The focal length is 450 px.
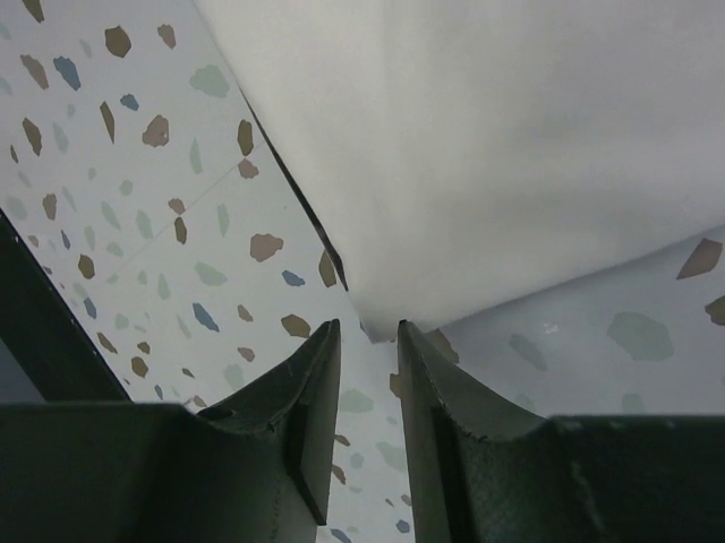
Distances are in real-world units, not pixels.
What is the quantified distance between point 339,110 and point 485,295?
81 mm

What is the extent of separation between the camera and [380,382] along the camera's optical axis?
0.194 m

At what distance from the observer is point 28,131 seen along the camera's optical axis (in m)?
0.243

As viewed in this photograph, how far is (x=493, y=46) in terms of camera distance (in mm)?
124

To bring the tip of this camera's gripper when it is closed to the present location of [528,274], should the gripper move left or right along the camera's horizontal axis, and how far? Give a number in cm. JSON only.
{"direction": "right", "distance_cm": 5.0}

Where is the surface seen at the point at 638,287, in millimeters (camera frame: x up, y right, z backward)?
(-3, 80, -132)

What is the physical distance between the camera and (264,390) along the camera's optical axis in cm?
8.8

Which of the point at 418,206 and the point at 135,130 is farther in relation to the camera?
the point at 135,130

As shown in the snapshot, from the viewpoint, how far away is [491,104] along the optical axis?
5.10 inches

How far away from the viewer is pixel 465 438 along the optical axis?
0.045 metres

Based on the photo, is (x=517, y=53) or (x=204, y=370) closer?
(x=517, y=53)

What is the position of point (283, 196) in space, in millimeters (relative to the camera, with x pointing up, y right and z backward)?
(33, -35, -179)

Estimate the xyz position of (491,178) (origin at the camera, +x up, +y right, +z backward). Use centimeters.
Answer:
(3.1, 3.6, -13.5)

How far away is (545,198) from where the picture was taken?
130 millimetres

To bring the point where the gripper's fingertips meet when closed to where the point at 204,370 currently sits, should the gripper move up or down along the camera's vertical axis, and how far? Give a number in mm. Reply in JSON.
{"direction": "down", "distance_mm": 34}

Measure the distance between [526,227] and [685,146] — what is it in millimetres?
44

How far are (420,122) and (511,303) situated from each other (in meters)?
0.067

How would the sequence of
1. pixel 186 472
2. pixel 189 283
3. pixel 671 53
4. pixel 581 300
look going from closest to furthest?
pixel 186 472 → pixel 671 53 → pixel 581 300 → pixel 189 283

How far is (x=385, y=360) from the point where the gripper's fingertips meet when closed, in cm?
4.3

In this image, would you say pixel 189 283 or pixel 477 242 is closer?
pixel 477 242

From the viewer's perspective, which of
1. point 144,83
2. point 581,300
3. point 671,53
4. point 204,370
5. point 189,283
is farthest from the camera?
point 204,370

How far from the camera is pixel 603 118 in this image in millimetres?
119

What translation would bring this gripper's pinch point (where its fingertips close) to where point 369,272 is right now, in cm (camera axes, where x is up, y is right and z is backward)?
(2.0, 0.1, -1.8)

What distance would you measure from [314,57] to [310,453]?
0.127m

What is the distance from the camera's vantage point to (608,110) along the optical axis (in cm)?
11.7

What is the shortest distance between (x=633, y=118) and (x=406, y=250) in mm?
78

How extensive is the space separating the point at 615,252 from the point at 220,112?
15.2cm
